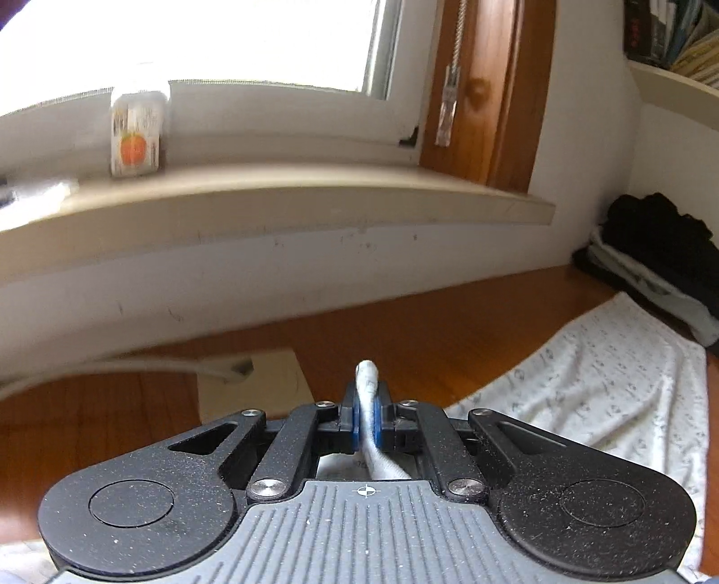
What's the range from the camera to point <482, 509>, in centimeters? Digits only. 5.5
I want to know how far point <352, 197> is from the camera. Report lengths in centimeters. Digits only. 19.7
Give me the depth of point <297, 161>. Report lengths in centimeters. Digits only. 27.1
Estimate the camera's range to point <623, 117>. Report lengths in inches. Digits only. 18.1
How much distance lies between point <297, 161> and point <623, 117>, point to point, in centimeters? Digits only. 67.7
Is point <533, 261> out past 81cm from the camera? no
